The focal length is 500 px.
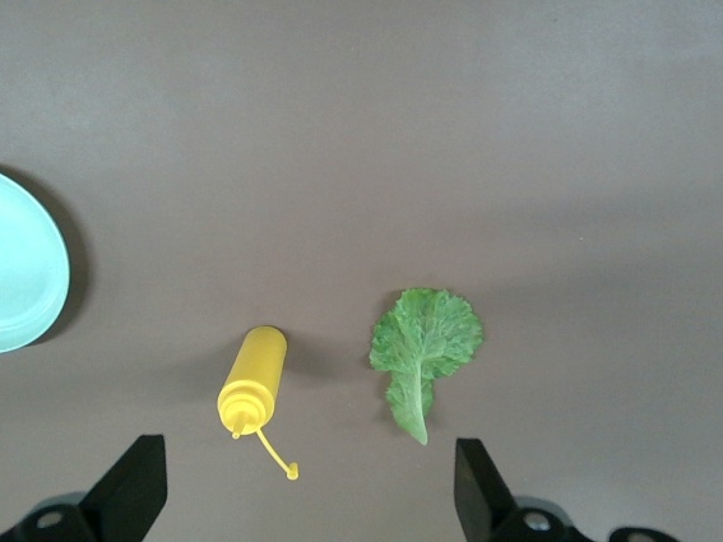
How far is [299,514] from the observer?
0.602m

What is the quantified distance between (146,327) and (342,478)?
0.291 meters

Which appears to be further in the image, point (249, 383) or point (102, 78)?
point (102, 78)

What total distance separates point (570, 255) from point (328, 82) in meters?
0.313

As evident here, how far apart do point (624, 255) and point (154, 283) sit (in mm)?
506

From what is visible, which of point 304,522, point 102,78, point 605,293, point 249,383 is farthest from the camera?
point 304,522

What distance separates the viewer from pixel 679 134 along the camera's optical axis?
511 mm

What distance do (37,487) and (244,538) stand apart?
25.3cm

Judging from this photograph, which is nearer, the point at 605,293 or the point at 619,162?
the point at 619,162

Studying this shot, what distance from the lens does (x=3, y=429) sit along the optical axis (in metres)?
0.549

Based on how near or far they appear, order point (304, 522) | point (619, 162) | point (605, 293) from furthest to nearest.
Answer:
point (304, 522)
point (605, 293)
point (619, 162)

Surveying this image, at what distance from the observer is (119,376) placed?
0.541 metres

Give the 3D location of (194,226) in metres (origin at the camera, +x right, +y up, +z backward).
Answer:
(-0.172, 0.046, -0.504)

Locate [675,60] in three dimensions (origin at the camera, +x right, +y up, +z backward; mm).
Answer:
(310, 208, -492)

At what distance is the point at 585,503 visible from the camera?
62.1 centimetres

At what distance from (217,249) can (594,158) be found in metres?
0.402

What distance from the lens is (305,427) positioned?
1.875 feet

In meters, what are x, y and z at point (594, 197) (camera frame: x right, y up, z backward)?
(0.245, 0.078, -0.522)

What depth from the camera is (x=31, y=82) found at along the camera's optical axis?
459mm

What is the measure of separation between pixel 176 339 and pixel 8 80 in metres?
0.301

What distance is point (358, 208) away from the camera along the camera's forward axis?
51.0 cm

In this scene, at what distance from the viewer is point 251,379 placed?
415mm

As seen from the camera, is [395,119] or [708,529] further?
[708,529]
